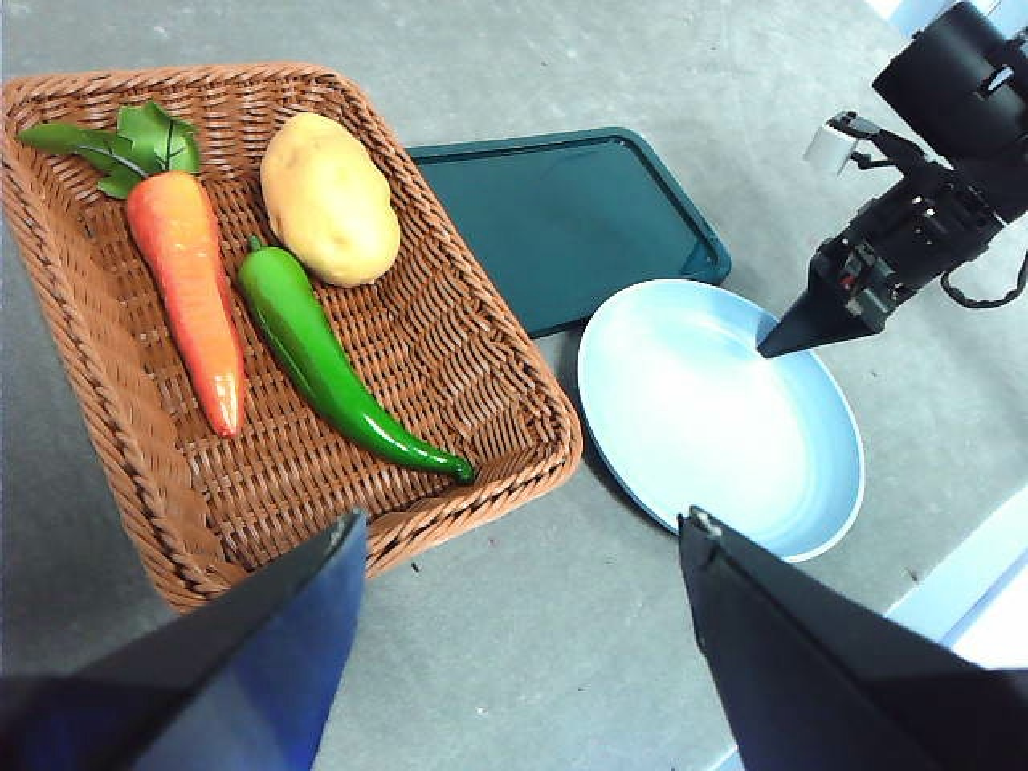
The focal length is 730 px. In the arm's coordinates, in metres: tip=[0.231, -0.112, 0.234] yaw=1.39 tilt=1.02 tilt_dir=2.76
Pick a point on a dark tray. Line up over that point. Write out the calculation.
Dark tray: at (562, 209)
Spot straight below the gripper: (362, 757)
Offset right in the picture ≈ 0.095 m
Offset up in the picture ≈ 0.360 m
Picture right, in the arm's axes = (cos(yaw), sin(yaw)) = (cos(1.39), sin(1.39)) = (0.180, 0.984)
Picture up, in the arm's axes = (-sin(yaw), cos(yaw)) = (-0.984, 0.180)
Move = offset right × picture right + offset up × picture up = 0.095 × (0.180, 0.984) + 0.360 × (-0.984, 0.180) = (-0.337, 0.158) m
New position = tip + move = (0.231, -0.112) + (-0.337, 0.158) = (-0.106, 0.046) m
Length of the move = √((-0.337)² + 0.158²) = 0.372 m
Lined up before the move (within 0.02 m)? 0.372 ≥ 0.02, so no
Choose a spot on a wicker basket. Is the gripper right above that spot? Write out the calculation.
Wicker basket: at (466, 370)
Spot straight below the gripper: (362, 757)
Offset right in the picture ≈ 0.025 m
Offset up in the picture ≈ 0.178 m
Picture right, in the arm's axes = (cos(yaw), sin(yaw)) = (cos(1.39), sin(1.39)) = (0.180, 0.984)
Picture up, in the arm's axes = (-sin(yaw), cos(yaw)) = (-0.984, 0.180)
Move = offset right × picture right + offset up × picture up = 0.025 × (0.180, 0.984) + 0.178 × (-0.984, 0.180) = (-0.171, 0.057) m
New position = tip + move = (0.231, -0.112) + (-0.171, 0.057) = (0.060, -0.055) m
Length of the move = √((-0.171)² + 0.057²) = 0.180 m
Lined up (within 0.02 m)? 0.180 ≥ 0.02, so no
